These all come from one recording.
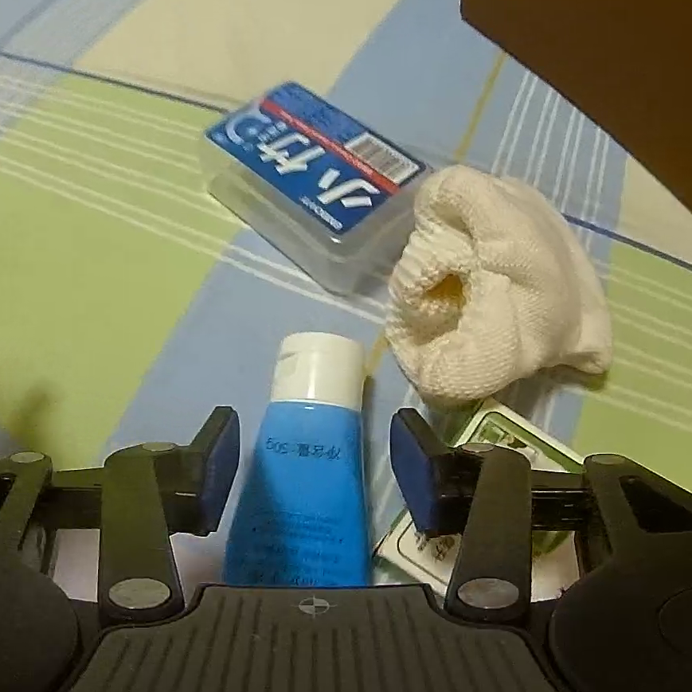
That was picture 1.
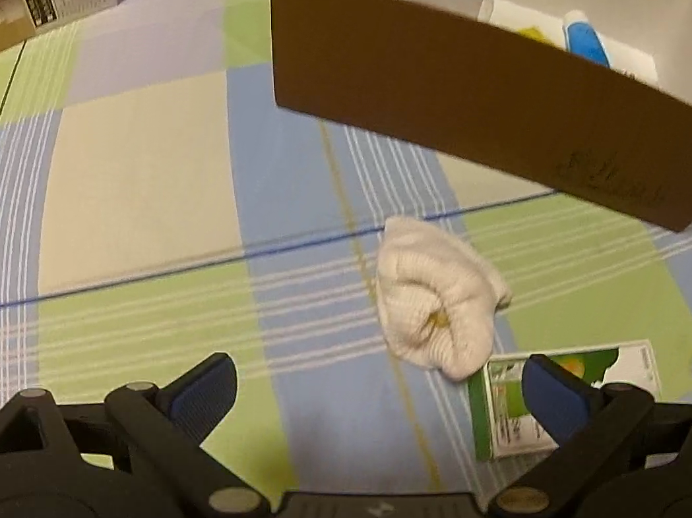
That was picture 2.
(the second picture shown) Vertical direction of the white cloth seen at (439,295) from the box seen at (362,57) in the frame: down
